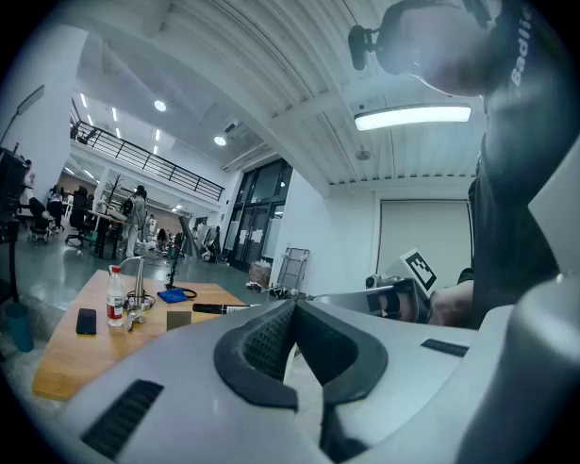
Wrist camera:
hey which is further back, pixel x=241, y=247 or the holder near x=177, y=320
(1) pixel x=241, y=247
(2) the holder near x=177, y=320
1
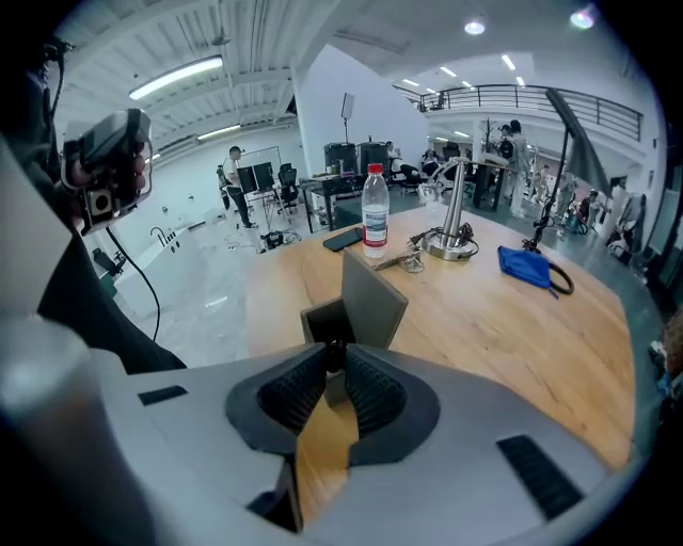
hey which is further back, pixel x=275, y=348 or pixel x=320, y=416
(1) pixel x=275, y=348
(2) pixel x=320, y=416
1
